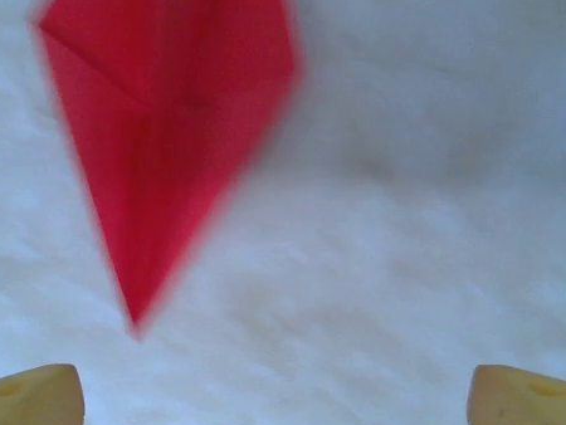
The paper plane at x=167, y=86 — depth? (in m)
The depth is 0.225 meters.
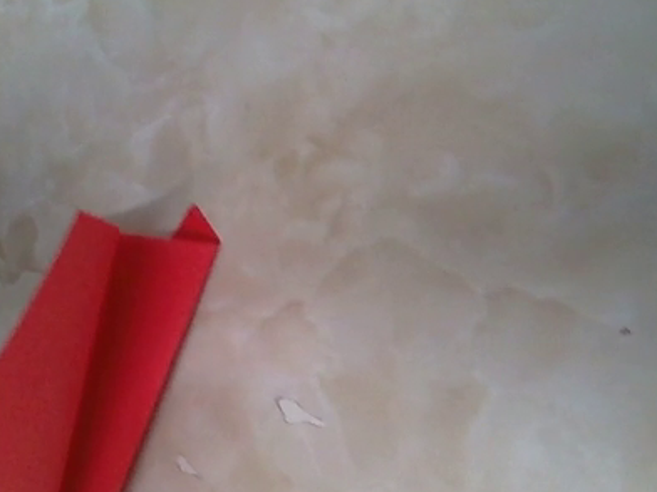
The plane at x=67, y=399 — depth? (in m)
The depth is 0.188 meters.
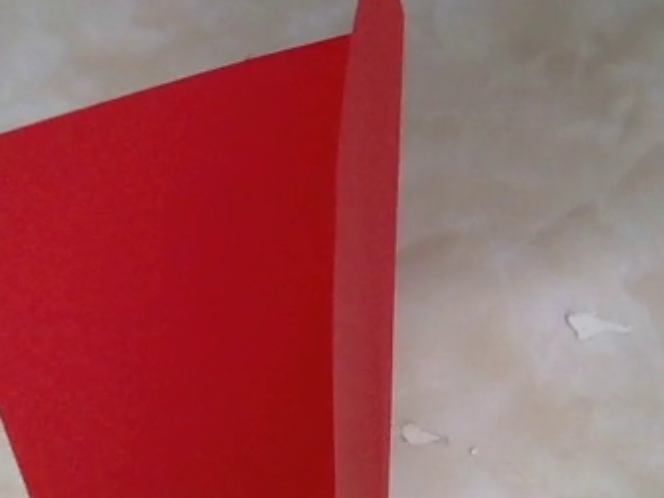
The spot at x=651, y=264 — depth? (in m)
The depth is 0.201 meters.
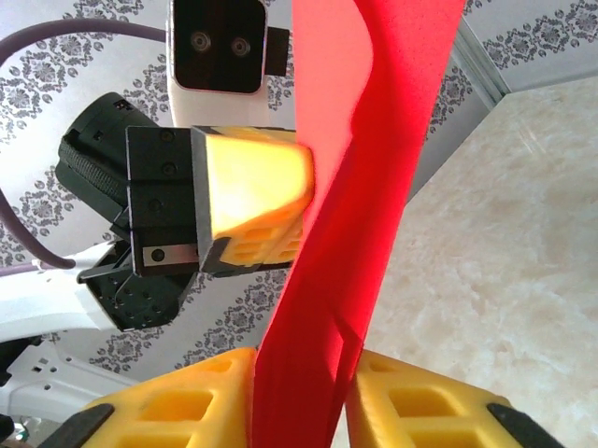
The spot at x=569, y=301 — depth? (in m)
The depth is 0.355 meters.
